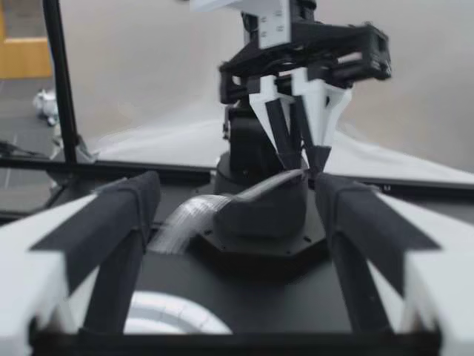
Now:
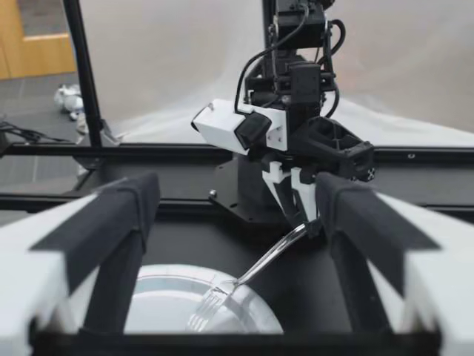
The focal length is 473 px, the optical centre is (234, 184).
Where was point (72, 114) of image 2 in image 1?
[50, 120]
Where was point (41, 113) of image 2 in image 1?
[19, 117]
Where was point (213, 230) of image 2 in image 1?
[186, 256]
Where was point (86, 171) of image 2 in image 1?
[59, 187]
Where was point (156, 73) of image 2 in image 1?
[136, 91]
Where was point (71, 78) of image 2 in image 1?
[50, 82]
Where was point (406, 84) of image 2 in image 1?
[385, 114]
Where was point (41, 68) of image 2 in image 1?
[21, 71]
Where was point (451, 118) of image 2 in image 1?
[426, 150]
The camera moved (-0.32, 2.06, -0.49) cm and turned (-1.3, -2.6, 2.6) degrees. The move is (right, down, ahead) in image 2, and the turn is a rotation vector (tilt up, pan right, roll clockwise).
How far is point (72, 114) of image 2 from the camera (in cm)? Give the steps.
Same point in image 1: (50, 120)
Lens distortion: small
Without the rotation = (50, 120) rotated by (1.3, 2.6, -2.6) degrees = (71, 118)
Parallax in y = 118 - 114 = 4 px, too small to triangulate
Depth by eye: about 279.0 cm
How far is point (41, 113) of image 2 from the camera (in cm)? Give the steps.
Same point in image 1: (19, 117)
Lens distortion: small
Without the rotation = (19, 117) rotated by (1.3, 2.6, -2.6) degrees = (41, 117)
Parallax in y = 117 - 113 = 4 px, too small to triangulate
Depth by eye: about 287.3 cm
